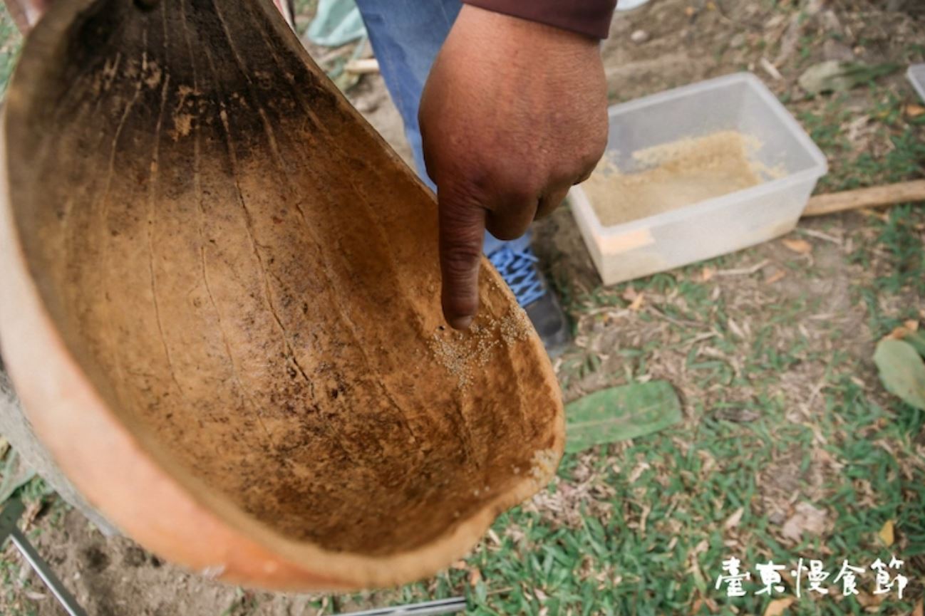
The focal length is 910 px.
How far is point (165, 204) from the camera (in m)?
0.691
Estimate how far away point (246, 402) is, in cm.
69.8
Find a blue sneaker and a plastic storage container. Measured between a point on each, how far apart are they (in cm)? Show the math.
Blue sneaker: at (533, 295), depth ≈ 116.0 cm
Plastic storage container: at (710, 213), depth ≈ 113.4 cm
Difference across the image ≈ 24.2 cm
Depth difference = 116.0 − 113.4 = 2.6 cm
Total distance = √(difference across the image² + depth difference²) = √(24.2² + 2.6²) = 24.3 cm
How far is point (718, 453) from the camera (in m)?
1.049
